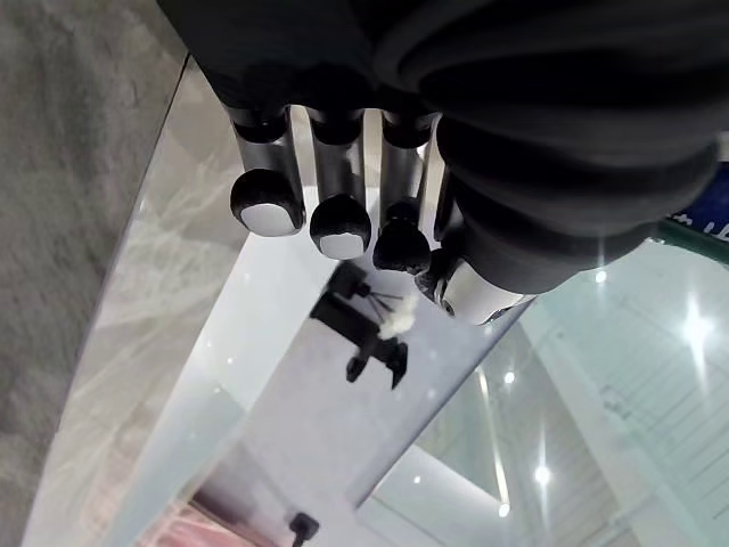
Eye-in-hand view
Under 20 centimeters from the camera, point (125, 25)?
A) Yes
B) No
A
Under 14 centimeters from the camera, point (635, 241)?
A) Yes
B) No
A
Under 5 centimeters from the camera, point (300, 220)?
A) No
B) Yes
A
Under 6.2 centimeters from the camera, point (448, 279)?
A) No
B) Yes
A
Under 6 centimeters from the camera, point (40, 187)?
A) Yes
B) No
B
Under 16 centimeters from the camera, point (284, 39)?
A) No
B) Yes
B
